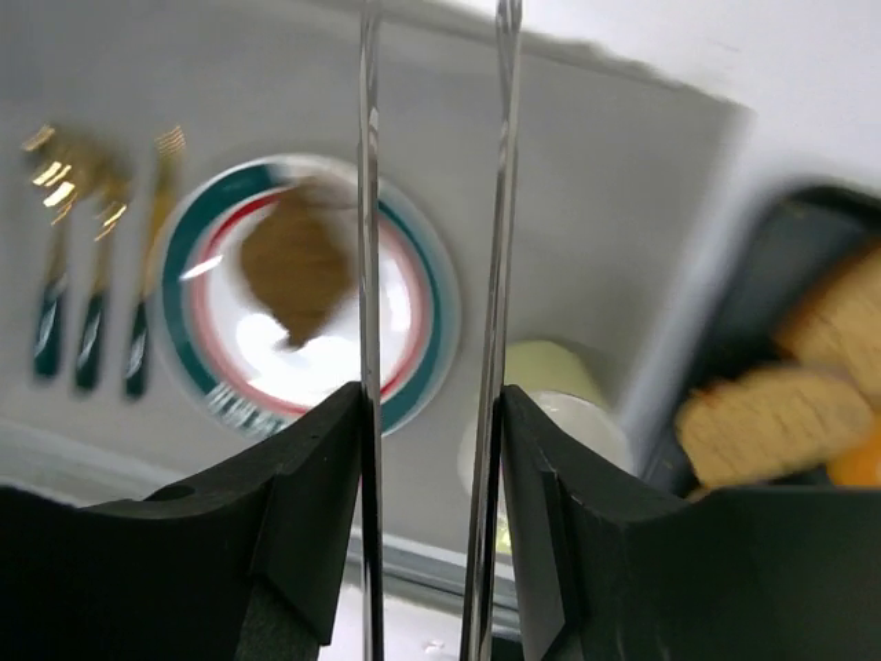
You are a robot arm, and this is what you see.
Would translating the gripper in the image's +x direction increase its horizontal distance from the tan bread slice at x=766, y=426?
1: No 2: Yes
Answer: 1
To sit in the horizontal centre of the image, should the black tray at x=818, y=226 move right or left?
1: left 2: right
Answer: 1
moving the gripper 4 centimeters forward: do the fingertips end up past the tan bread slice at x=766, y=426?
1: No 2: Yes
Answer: 1
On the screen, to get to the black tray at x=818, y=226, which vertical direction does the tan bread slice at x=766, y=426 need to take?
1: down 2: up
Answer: 2
